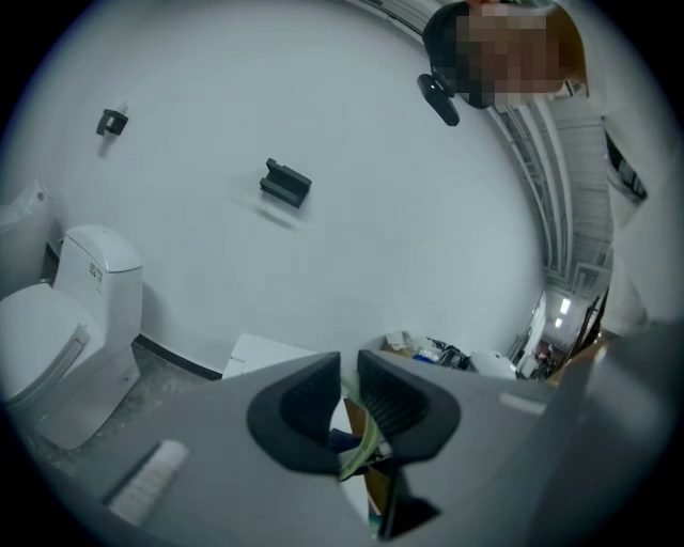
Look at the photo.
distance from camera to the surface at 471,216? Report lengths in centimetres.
83 centimetres.

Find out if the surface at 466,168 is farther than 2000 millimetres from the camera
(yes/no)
No.

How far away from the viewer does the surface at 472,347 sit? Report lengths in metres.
1.23 metres.

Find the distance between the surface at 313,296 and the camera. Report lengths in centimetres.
71 centimetres.

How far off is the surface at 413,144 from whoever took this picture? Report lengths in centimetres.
64 centimetres.

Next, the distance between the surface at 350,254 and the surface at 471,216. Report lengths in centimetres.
83 centimetres.

